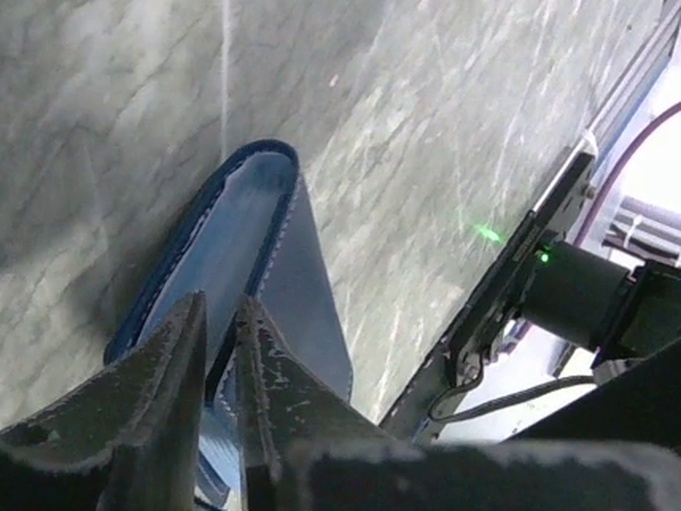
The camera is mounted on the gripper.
Could you estimate how far point (204,255) is from the camera (millimetres)? Roughly is fine. Tell me briefly.
Somewhere near 167 millimeters.
From the camera, how far is point (621,247) (millimetres)? Roughly is fine. Answer in a sentence.
It's about 822 millimeters away.
Which of these is closer to the viewer: point (673,386) or point (670,31)? Answer in a sentence.
That would be point (673,386).
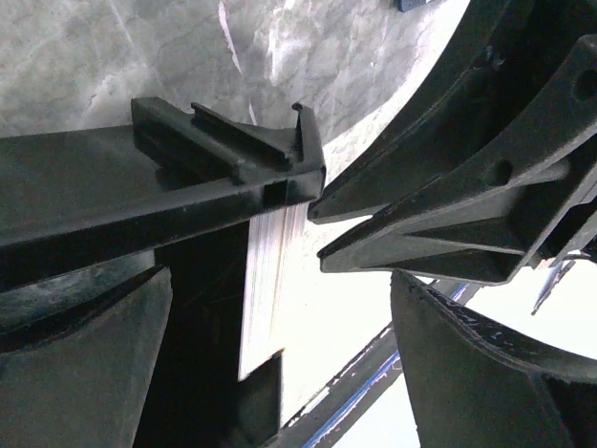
Could you estimate how far point (402,308) is from the camera (millimetres)? Roughly is fine. Tell me briefly.
Somewhere near 130 millimeters.
From the camera, how far is point (175,16) (millimetres)? Roughly is fine. Answer in a sentence.
It's about 141 millimeters away.
Which of these is closer to the viewer: point (310,100) or point (95,406)? Answer in a sentence.
That would be point (95,406).
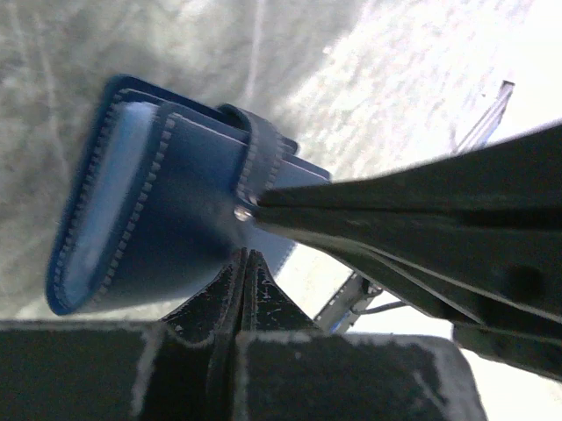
Could you estimate how far point (227,86) is from the camera (millimetres)? Roughly is fine. Tell me briefly.
Somewhere near 140 millimeters.
From the camera, how far is point (10,225) (millimetres)? Roughly is fine. Answer in a sentence.
It's about 102 millimeters away.
Which of these is closer to the viewer: point (515,274) or point (394,153)? Answer in a sentence.
That would be point (515,274).
